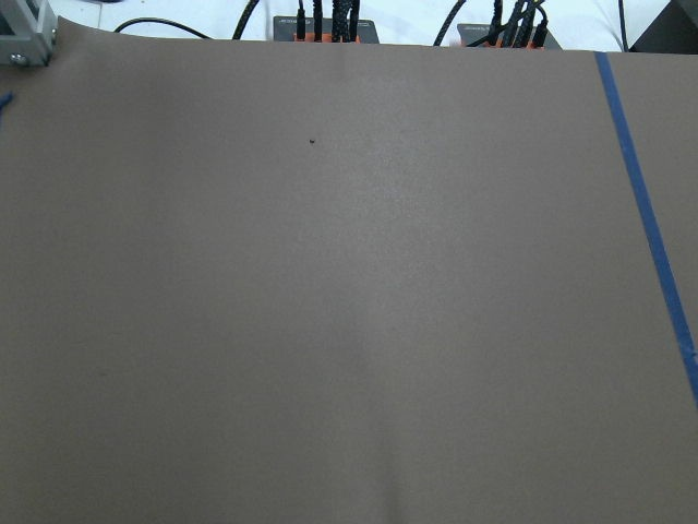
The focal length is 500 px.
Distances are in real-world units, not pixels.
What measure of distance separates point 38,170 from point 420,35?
358 mm

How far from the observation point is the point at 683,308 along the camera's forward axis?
12.10 inches

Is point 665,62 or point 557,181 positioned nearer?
point 557,181

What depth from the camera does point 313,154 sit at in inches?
12.30

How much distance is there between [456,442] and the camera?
0.858 ft

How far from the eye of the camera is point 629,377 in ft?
0.941

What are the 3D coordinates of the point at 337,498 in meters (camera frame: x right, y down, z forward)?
(-0.006, 0.116, 0.245)

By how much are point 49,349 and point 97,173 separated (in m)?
0.102

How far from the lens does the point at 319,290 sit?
0.923 ft

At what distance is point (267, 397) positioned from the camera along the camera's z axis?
0.845 ft

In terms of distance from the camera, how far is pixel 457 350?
0.916ft

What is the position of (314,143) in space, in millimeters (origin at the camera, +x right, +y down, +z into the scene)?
(-22, -73, 316)

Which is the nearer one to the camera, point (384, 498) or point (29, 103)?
point (384, 498)

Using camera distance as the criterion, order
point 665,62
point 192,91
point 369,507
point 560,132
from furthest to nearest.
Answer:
point 665,62 > point 560,132 > point 192,91 > point 369,507

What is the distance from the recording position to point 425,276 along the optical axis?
0.293 metres

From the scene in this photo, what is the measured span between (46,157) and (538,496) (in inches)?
12.83

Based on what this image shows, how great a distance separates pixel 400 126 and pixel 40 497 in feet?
0.920

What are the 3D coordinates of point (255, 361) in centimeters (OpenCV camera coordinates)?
(-4.9, 5.3, 26.3)

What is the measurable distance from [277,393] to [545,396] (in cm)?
14.6

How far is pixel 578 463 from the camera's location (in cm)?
26.6

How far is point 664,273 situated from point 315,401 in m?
0.230

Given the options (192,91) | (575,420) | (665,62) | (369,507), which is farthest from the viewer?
(665,62)
